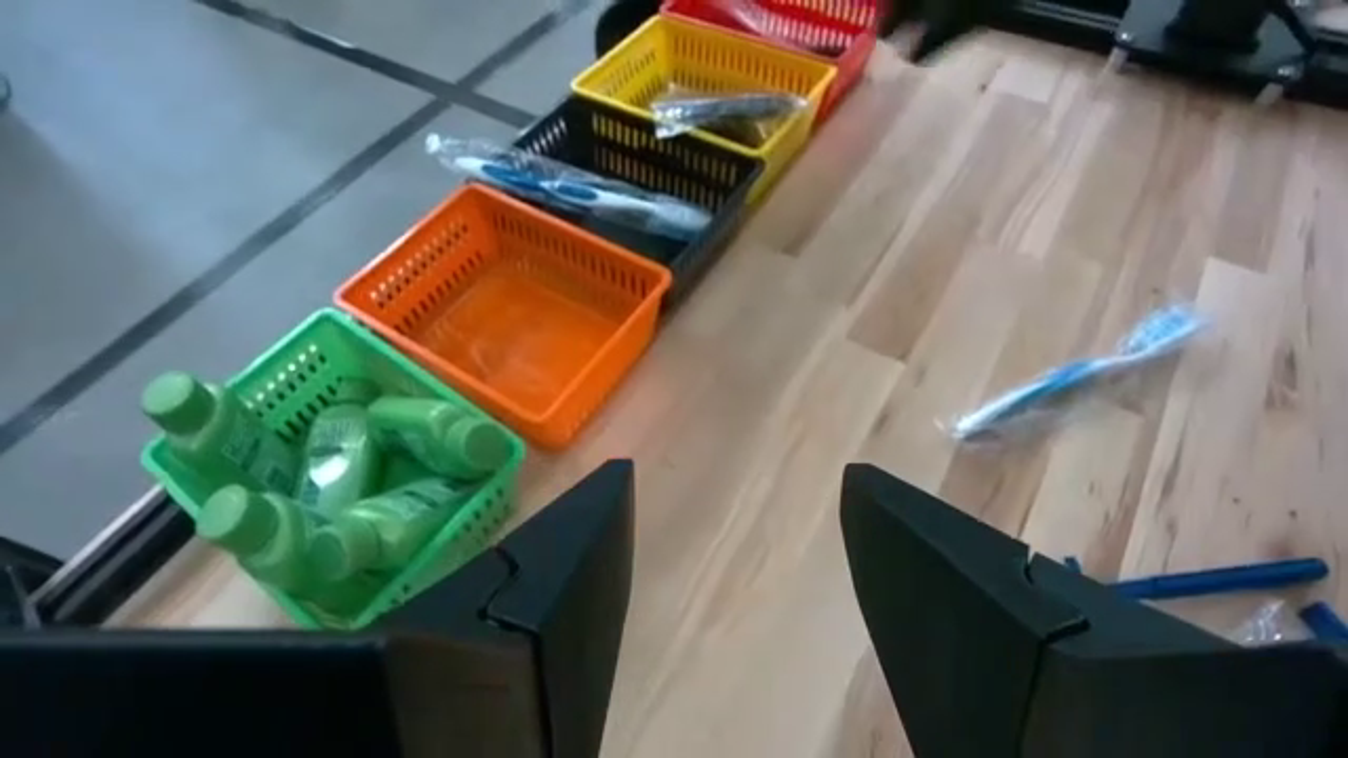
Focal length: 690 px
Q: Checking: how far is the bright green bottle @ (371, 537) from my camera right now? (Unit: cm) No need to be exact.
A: 27 centimeters
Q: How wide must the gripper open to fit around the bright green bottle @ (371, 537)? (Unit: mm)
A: 31 millimeters
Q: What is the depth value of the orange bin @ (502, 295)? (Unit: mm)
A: 434 millimeters
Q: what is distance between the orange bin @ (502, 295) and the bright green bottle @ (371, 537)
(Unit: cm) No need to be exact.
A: 20 centimeters
